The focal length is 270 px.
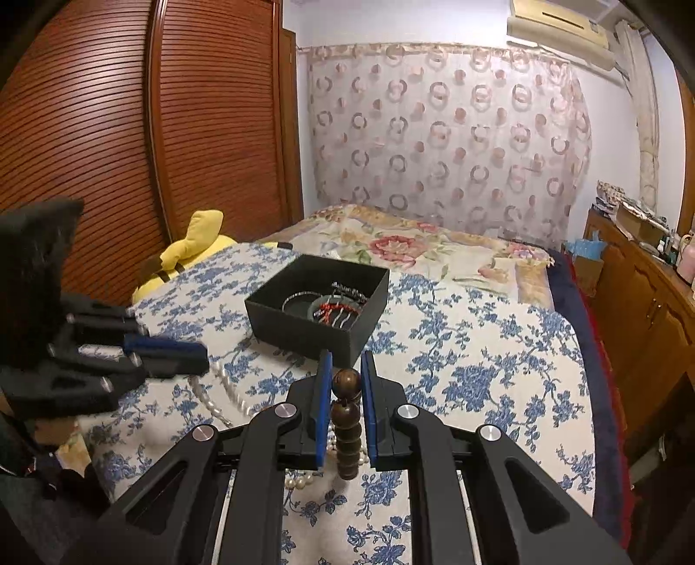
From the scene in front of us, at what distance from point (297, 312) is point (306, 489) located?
0.227 m

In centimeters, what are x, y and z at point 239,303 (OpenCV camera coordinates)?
(-15.9, 1.5, 37.7)

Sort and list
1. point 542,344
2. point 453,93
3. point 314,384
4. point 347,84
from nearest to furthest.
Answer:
point 314,384, point 542,344, point 453,93, point 347,84

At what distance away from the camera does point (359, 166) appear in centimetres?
206.5

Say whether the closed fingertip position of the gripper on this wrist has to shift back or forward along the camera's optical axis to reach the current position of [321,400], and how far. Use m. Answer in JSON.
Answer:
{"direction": "back", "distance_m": 0.045}

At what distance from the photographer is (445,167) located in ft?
5.834

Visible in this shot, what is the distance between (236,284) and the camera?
423 millimetres

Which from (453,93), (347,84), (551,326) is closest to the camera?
(551,326)

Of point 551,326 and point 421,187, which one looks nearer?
point 551,326

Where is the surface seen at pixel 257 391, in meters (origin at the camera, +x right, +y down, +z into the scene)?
(-0.090, 0.099, 0.247)

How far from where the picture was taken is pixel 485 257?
110.5cm

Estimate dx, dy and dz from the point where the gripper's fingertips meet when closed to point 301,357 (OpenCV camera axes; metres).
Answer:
(-0.051, 0.035, 0.158)

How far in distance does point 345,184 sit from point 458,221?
3.312 feet

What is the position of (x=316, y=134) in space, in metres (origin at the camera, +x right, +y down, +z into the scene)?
(-0.266, -1.398, 2.045)

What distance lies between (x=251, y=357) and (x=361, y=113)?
7.102 ft

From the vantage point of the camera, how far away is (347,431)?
0.369 feet

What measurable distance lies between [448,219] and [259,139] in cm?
152.9

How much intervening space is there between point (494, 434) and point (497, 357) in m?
0.248

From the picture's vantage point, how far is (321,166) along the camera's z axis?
2.197m

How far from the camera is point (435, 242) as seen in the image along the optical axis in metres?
1.239

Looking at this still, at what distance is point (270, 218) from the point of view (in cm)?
135.5

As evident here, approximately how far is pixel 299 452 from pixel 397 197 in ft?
7.269

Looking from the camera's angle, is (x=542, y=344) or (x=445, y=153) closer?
(x=542, y=344)

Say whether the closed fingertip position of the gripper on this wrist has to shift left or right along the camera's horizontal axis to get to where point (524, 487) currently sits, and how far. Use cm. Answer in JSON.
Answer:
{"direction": "right", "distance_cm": 4.6}

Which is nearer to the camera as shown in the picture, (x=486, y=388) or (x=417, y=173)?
(x=486, y=388)

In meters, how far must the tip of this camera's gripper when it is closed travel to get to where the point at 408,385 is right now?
0.146

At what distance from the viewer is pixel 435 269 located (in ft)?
3.355
